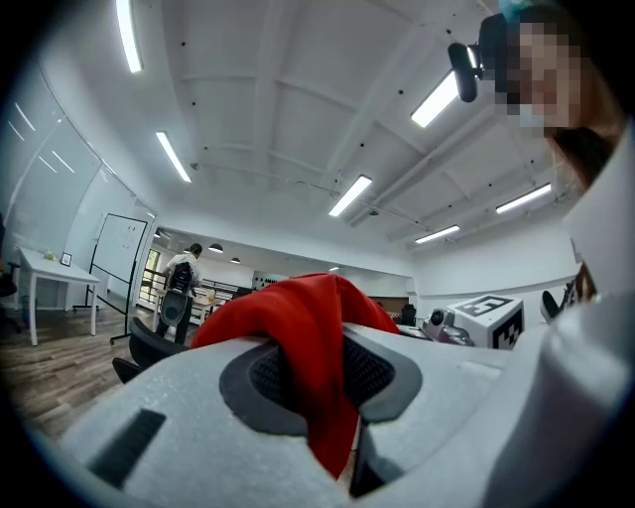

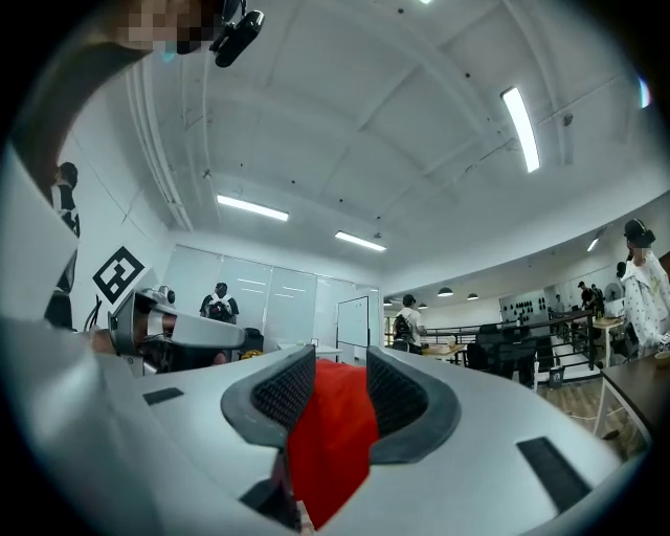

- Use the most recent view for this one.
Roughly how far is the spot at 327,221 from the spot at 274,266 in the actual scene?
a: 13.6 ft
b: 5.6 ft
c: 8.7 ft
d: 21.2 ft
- b
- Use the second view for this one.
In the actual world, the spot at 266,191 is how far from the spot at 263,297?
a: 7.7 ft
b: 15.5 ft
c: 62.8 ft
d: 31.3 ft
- a
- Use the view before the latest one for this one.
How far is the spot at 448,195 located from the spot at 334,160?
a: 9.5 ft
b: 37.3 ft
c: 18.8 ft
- a
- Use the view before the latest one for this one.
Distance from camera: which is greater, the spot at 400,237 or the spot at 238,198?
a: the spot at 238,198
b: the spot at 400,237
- b
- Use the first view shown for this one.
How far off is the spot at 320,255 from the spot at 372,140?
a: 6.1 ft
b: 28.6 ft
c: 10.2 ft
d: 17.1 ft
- c
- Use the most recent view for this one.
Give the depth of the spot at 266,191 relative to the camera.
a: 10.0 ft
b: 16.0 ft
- a
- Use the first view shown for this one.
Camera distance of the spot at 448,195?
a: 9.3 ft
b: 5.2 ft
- a
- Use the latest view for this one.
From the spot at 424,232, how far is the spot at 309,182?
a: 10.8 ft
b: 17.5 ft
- a
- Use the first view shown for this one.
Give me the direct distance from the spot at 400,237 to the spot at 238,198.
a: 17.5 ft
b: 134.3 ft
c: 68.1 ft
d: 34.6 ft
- a
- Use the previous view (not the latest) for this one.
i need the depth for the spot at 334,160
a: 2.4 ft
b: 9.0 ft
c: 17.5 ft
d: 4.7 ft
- b
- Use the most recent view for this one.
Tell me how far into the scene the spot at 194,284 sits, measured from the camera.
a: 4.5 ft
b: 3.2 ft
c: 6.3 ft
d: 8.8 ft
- d
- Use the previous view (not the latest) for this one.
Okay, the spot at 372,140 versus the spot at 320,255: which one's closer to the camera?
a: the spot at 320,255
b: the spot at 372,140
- b
